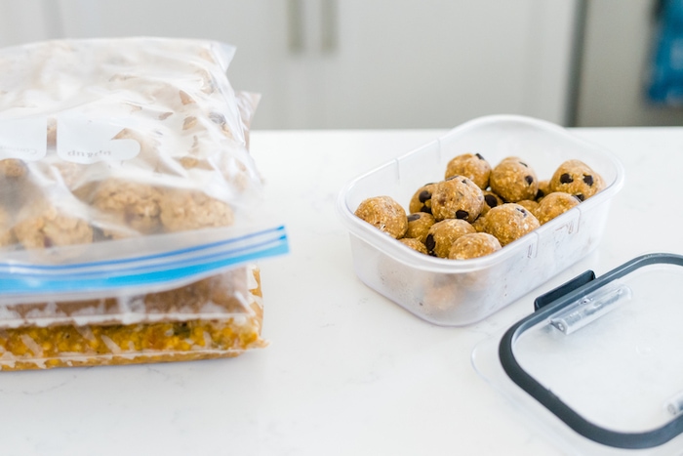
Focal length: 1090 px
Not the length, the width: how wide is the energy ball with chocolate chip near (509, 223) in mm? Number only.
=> 33
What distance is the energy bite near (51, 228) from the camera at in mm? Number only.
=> 619
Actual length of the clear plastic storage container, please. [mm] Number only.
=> 186
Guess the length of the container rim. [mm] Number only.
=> 175
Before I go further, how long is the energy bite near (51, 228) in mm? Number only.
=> 43
